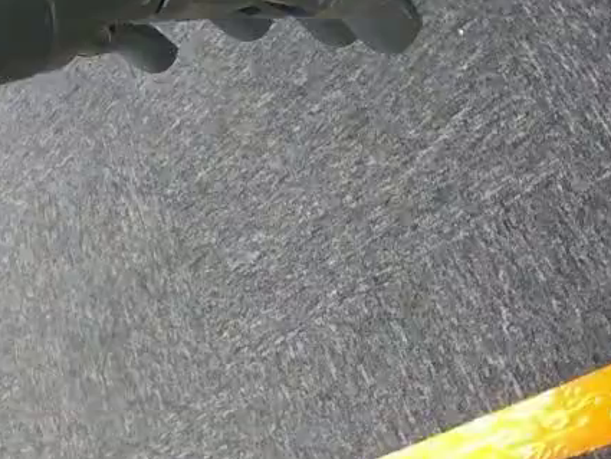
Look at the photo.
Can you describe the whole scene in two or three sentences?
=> The view looks down on a speckled grey surface that resembles carpet. A bright yellow-orange strip crosses the bottom right corner, and dark, rounded gripper parts show along the top left edge.
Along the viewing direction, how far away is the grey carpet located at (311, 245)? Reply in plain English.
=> The grey carpet located at (311, 245) is at a depth of 71.3 cm.
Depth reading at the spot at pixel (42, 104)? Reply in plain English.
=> The estimated depth of the spot at pixel (42, 104) from the camera is 109.2 cm.
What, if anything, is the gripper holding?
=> The gripper does not appear to be holding anything.
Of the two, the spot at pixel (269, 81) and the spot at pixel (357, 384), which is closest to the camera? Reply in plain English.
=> Of the two, the spot at pixel (269, 81) and the spot at pixel (357, 384), the one nearest the camera is the spot at pixel (357, 384).
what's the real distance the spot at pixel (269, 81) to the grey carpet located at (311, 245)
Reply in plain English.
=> The distance from the spot at pixel (269, 81) to the grey carpet located at (311, 245) is 21.6 cm.
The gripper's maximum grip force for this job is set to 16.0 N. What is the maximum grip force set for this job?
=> The maximum grip force is set to 16.0 N.
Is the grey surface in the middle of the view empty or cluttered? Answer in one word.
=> Empty
